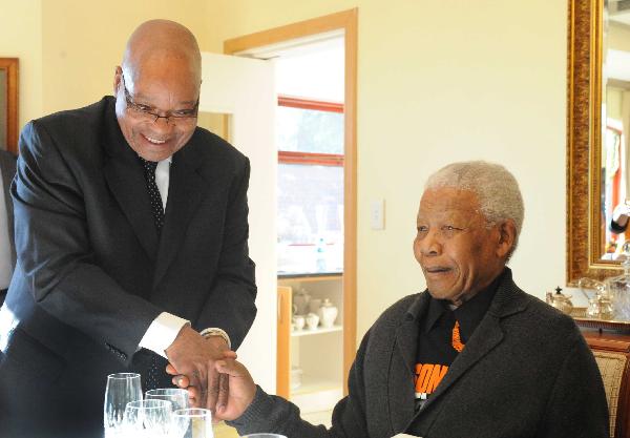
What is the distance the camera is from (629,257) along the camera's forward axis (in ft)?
9.15

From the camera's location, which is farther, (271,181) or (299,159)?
(299,159)

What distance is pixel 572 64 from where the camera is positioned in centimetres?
301

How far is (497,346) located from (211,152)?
2.67 feet

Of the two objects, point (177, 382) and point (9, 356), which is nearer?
point (177, 382)

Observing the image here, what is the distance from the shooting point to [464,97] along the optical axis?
3.40 metres

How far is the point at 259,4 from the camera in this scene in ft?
14.3

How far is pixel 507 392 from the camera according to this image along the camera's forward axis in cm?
172

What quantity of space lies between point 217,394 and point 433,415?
16.7 inches

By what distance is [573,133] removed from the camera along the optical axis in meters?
3.01

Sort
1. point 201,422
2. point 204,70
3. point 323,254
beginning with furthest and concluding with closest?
point 323,254, point 204,70, point 201,422

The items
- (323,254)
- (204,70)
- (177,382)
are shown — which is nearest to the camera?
(177,382)

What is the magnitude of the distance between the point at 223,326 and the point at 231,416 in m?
0.31

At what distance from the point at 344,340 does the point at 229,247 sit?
188 centimetres

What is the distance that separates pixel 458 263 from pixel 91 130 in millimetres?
849

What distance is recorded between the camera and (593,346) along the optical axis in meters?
2.23

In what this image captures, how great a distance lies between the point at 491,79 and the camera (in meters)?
3.30

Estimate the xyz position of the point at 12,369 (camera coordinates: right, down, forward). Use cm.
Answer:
(-66, 33, 192)

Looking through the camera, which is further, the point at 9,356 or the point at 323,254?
the point at 323,254

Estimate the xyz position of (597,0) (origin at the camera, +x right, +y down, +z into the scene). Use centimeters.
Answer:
(94, -72, 295)

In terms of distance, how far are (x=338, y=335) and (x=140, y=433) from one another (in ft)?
16.7

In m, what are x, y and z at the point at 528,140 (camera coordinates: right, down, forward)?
(0.76, -0.28, 3.18)

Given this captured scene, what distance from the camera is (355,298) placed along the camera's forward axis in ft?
12.6
